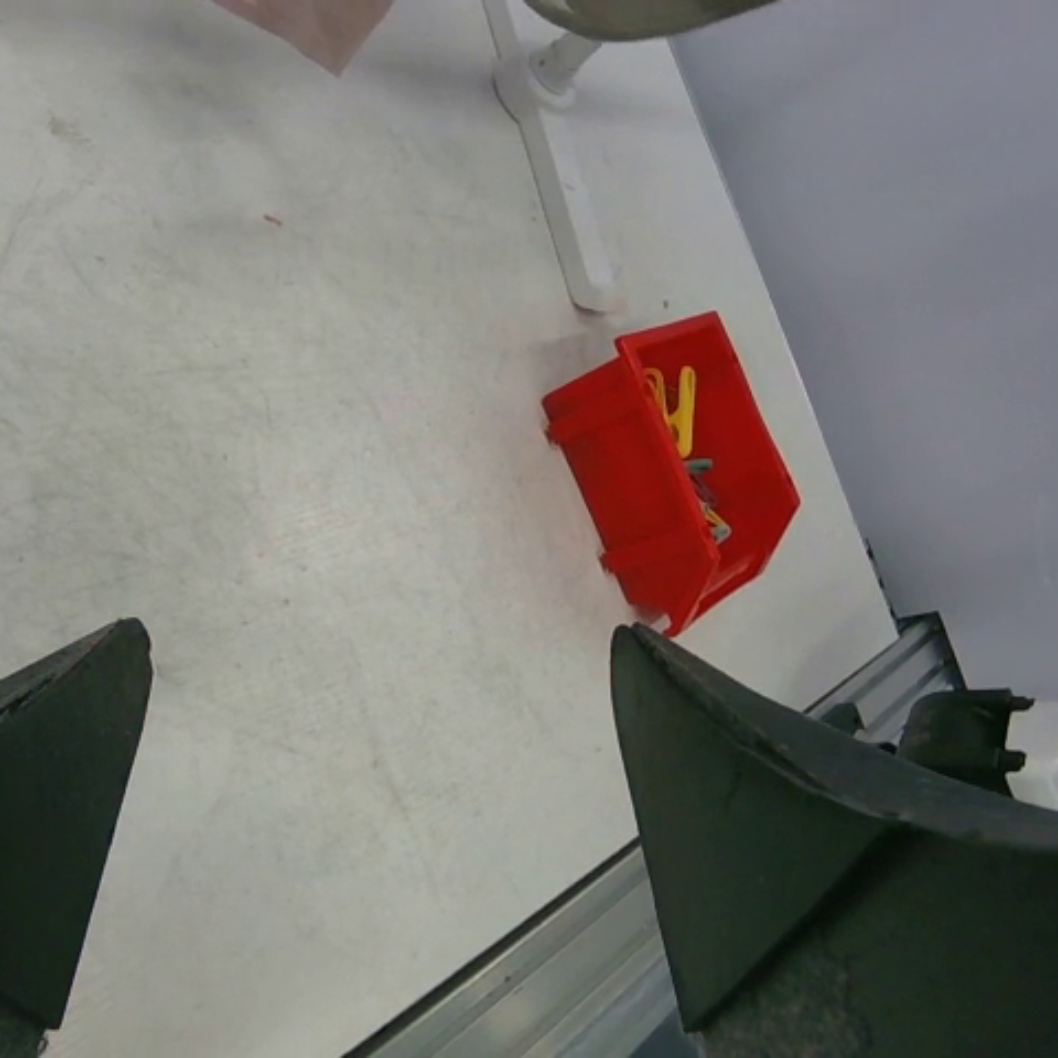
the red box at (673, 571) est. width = 13.1 cm
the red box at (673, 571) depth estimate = 51.9 cm
